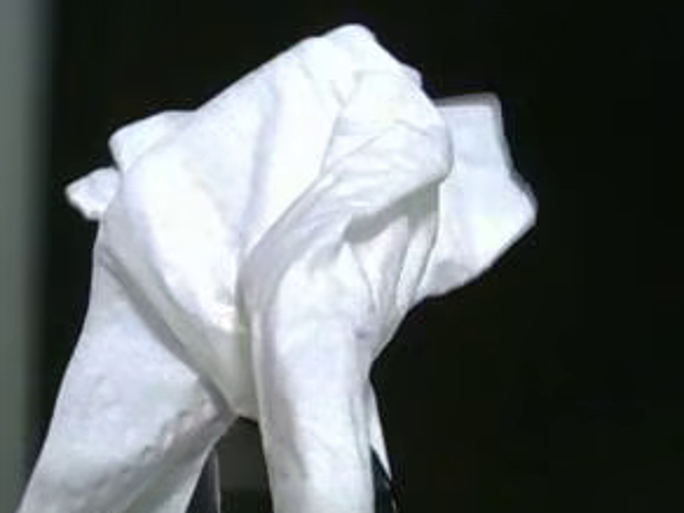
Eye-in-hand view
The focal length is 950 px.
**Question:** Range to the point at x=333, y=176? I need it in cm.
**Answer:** Roughly 10.7 cm.

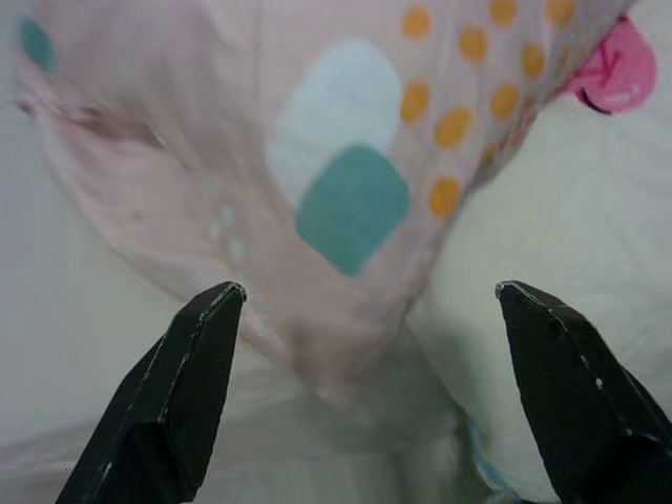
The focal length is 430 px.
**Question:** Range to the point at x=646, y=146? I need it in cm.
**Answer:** Roughly 22.6 cm.

